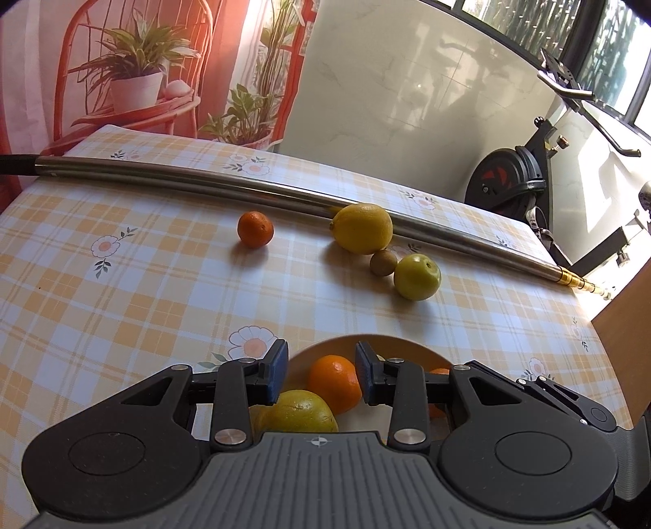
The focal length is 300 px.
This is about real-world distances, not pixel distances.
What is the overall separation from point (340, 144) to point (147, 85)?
99.5cm

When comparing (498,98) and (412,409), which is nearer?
(412,409)

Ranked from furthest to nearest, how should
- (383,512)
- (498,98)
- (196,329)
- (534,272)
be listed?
(498,98), (534,272), (196,329), (383,512)

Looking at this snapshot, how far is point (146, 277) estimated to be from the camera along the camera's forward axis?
234 millimetres

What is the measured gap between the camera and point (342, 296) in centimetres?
28.0

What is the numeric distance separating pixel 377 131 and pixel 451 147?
401mm

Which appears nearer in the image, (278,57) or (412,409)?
(412,409)

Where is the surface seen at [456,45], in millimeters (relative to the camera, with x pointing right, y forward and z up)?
(620, 980, 1043)

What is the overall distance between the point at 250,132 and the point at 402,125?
74.8cm

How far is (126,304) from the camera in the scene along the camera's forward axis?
0.210m

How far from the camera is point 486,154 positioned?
135.7 cm

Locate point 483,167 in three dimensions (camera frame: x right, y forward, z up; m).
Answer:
(0.795, 1.258, 0.524)

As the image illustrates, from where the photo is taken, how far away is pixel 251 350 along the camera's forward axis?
21.9 centimetres

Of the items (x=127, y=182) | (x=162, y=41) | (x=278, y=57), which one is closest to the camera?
(x=127, y=182)

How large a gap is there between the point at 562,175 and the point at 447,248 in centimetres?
121.4

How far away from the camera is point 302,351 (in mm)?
196

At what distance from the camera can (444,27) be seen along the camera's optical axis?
924 mm

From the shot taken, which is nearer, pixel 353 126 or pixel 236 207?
pixel 236 207

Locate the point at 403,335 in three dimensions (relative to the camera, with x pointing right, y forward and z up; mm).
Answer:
(76, 267, -55)

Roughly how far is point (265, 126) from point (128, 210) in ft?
2.848

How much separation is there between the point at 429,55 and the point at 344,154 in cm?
65.2

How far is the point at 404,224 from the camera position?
14.03 inches

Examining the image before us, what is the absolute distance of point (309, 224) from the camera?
34.2cm
